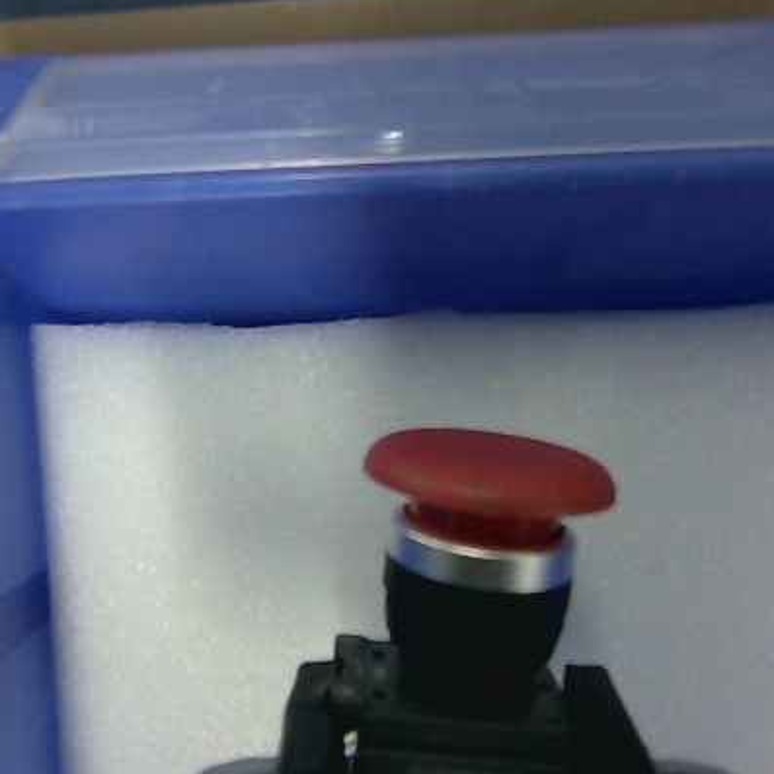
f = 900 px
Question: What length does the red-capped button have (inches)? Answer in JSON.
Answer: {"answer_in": 1.4}

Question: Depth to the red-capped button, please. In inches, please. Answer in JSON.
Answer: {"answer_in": 5.1}

